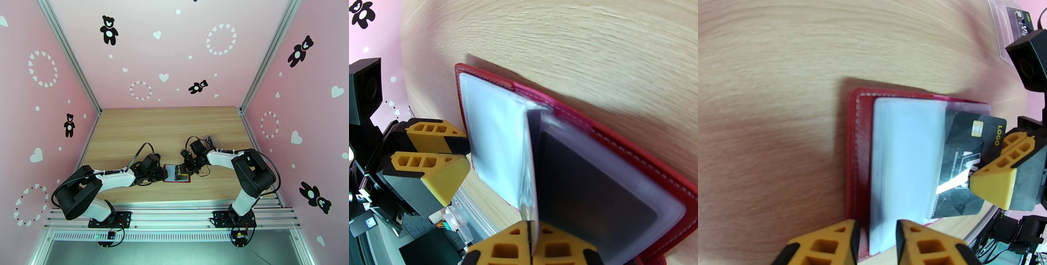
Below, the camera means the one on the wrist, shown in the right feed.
the dark grey credit card seen at <968, 152> L/R:
right
the dark grey credit card seen at <968, 152> depth value:
11.9 centimetres
the dark grey credit card seen at <968, 152> height off gripper centerline, wrist view:
up: 1.9 centimetres
fingertips to the card holder seen at <857, 152>:
4.3 centimetres
